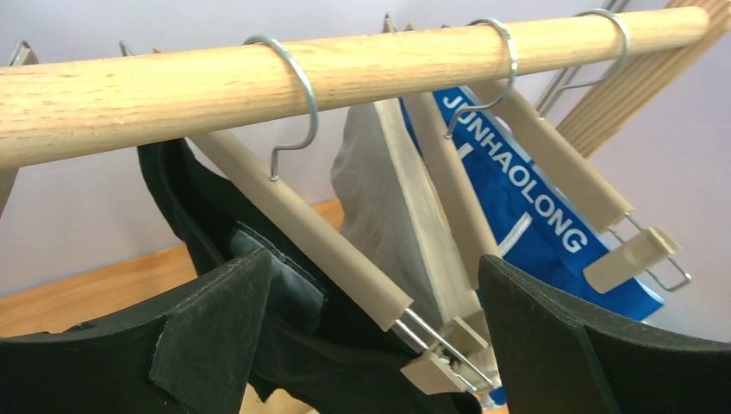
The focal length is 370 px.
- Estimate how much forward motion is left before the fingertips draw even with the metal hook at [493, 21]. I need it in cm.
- 11.0 centimeters.
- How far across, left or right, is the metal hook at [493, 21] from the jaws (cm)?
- Roughly 5.9 centimeters right.
